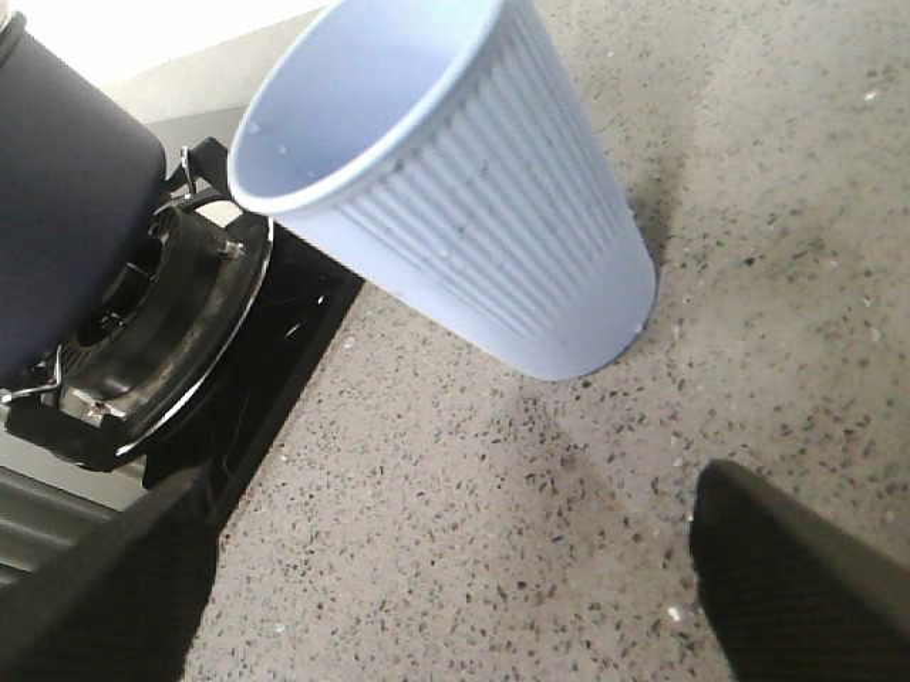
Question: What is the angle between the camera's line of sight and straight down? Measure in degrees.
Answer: 50

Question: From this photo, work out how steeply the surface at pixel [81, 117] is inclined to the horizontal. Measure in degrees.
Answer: 89

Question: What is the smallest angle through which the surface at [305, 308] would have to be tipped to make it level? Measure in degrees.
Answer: 1

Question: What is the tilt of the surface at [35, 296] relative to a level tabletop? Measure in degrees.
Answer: 81

